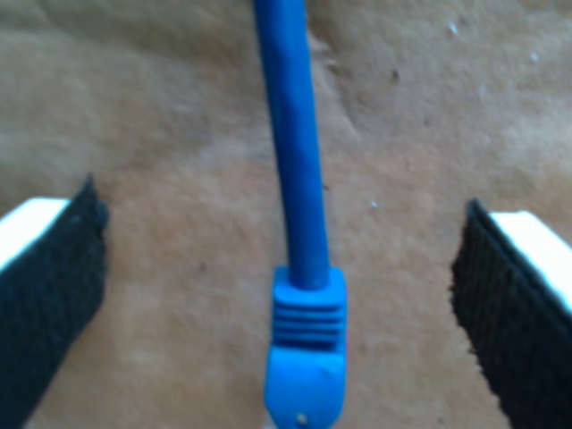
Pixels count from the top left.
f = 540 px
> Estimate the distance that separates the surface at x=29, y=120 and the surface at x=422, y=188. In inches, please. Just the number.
2.5
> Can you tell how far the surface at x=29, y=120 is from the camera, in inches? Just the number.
3.3
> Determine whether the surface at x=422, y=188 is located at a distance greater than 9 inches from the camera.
Nope.
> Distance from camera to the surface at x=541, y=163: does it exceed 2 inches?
Yep.
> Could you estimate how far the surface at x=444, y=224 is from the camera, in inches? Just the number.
3.9
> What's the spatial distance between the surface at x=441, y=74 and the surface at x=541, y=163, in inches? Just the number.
1.0
